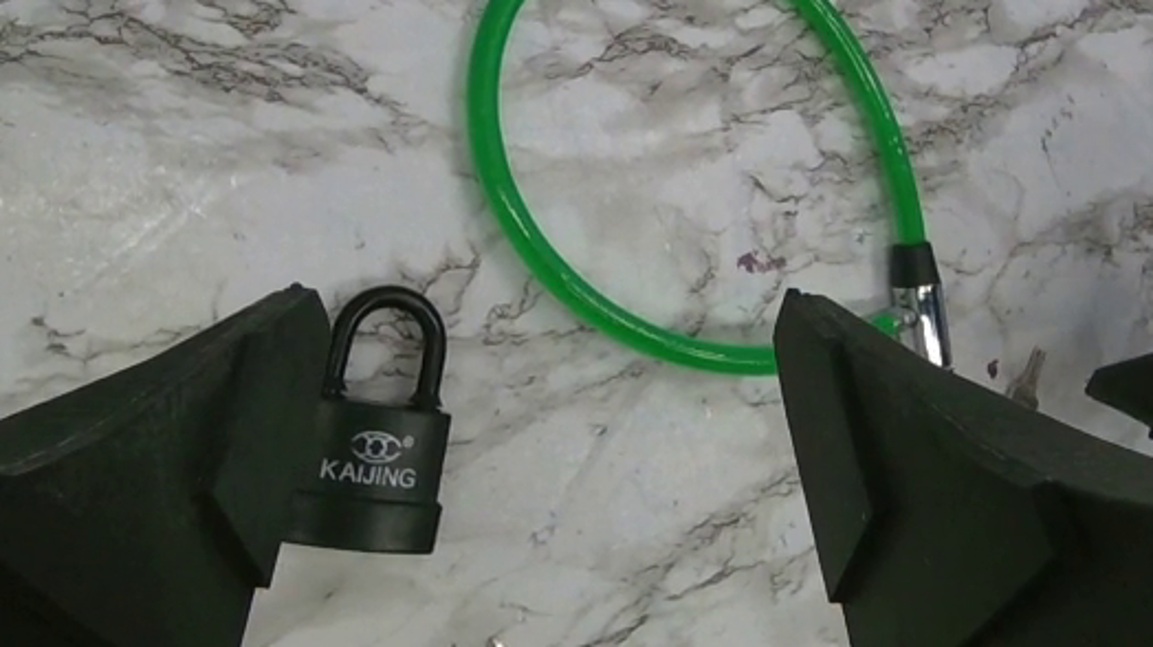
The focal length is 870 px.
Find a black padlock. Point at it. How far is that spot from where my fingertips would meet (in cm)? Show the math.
Where the fingertips would meet: pixel (549, 314), depth ≈ 14.9 cm
Black padlock: pixel (368, 500), depth ≈ 28.5 cm
Ahead = object depth − fingertip depth = 28.5 − 14.9 = 13.6 cm
Right of the fingertips ≈ -6.6 cm
Down from the fingertips ≈ 7.9 cm
Straight-line distance = √(ahead² + right² + down²) = √(13.6² + (-6.6)² + 7.9²) = 17.1 cm
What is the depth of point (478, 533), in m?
0.33
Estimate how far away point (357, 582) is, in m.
0.31
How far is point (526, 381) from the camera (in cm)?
33.7
